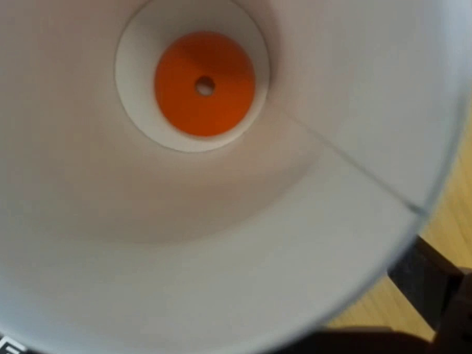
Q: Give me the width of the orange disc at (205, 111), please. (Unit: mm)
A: Around 38 millimetres across.
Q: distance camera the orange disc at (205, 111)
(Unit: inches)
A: The camera is 5.8 inches from the orange disc at (205, 111).
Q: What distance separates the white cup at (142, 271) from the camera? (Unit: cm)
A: About 8.3 centimetres from the camera.
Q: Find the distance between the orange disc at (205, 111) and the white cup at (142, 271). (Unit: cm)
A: I get 8.1 centimetres.
